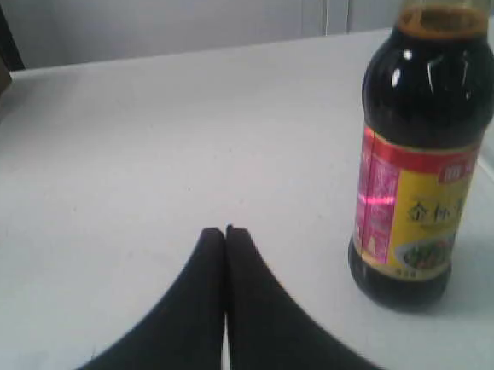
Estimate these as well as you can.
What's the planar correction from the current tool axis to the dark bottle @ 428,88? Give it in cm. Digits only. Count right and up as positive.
10, 3
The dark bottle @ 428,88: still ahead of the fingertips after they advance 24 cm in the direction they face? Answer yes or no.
no
